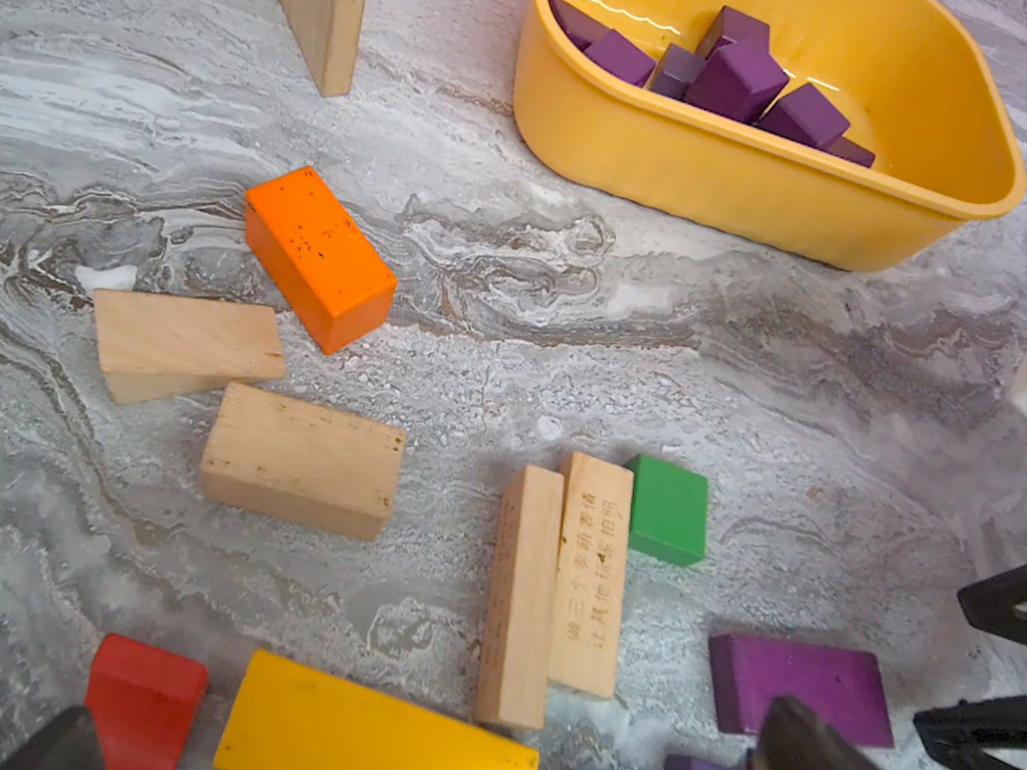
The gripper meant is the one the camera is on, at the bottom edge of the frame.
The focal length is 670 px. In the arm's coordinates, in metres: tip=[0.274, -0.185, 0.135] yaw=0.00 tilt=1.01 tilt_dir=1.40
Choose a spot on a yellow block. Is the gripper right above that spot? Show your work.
Yellow block: pixel (372, 757)
Spot straight below the gripper: (331, 745)
Error right in the image ≈ 0.012 m
Error up in the image ≈ -0.003 m
Image right, in the arm's axes = (cos(yaw), sin(yaw)) = (cos(0.00), sin(0.00)) = (1.000, 0.000)
Image up, in the arm's axes = (-sin(yaw), cos(yaw)) = (0.000, 1.000)
Move = error right * image right + error up * image up = 0.012 * (1.000, 0.000) + (-0.003) * (0.000, 1.000) = (0.012, -0.003) m
Target = tip + move = (0.274, -0.185) + (0.012, -0.003) = (0.286, -0.188) m
Distance to move = sqrt(0.012^2 + (-0.003)^2) = 0.012 m
Lined up (within 0.02 m)? 0.012 < 0.02, so yes
